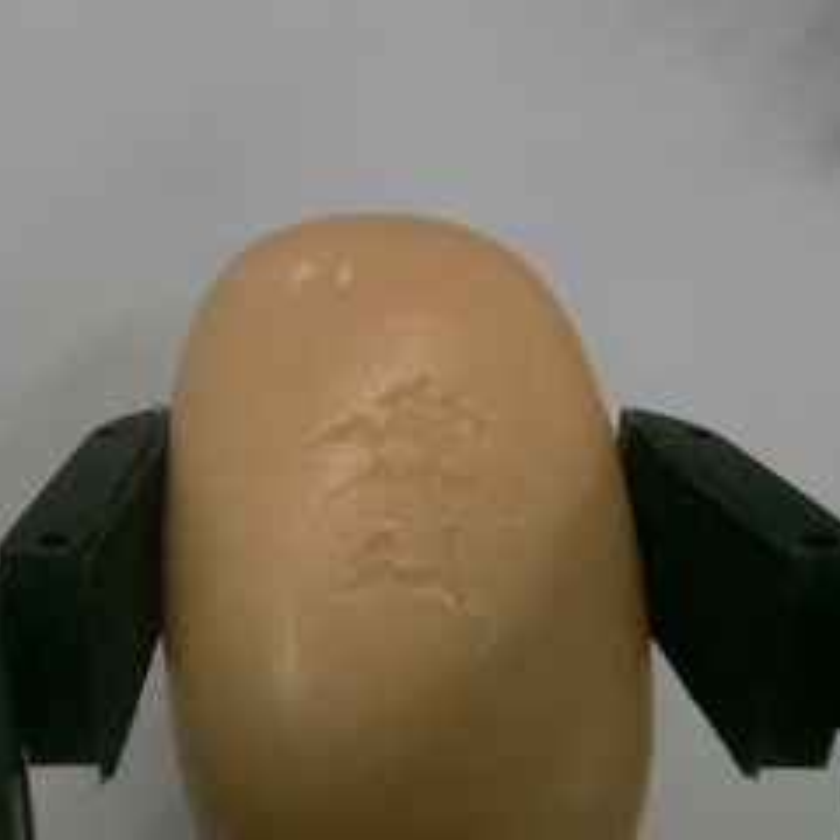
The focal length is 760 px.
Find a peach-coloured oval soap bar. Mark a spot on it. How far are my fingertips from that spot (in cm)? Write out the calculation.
Where the fingertips would meet: at (380, 471), depth ≈ 11.4 cm
Peach-coloured oval soap bar: at (411, 635), depth ≈ 7.2 cm
Forward = object depth - fingertip depth = 7.2 - 11.4 = -4.2 cm
Right of the fingertips ≈ 0.0 cm
Down from the fingertips ≈ 1.3 cm
Distance = √(forward² + right² + down²) = √((-4.2)² + 0.0² + 1.3²) = 4.4 cm
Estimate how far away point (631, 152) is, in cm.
19.9
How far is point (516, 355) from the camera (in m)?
0.09
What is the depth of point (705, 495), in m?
0.08
